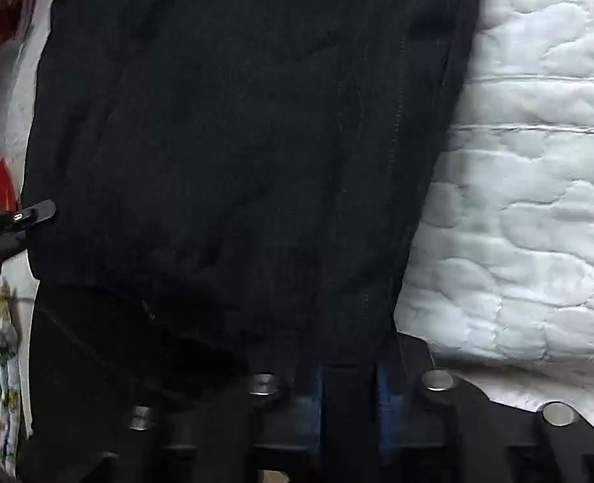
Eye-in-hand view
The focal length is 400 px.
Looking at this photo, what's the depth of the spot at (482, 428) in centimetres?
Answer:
~6.6 cm
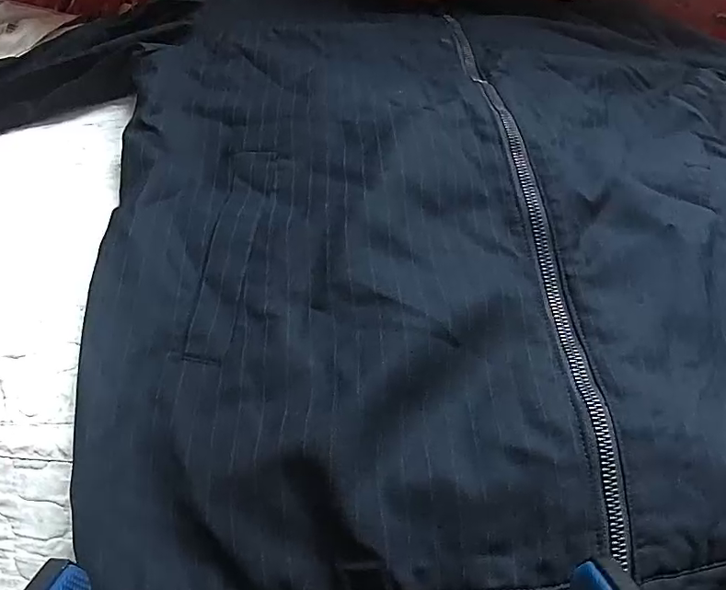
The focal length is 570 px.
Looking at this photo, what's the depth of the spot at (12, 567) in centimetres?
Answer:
~19.9 cm
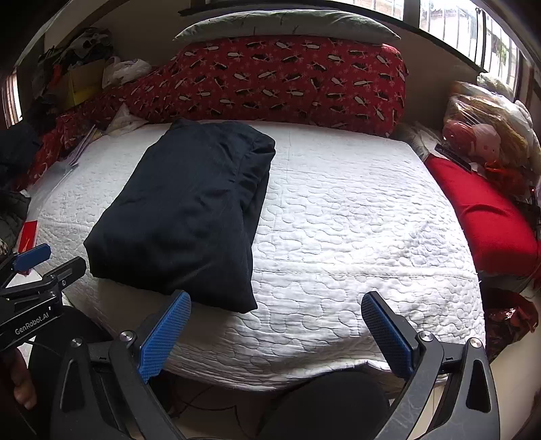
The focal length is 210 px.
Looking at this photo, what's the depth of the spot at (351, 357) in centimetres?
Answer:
~20.8 cm
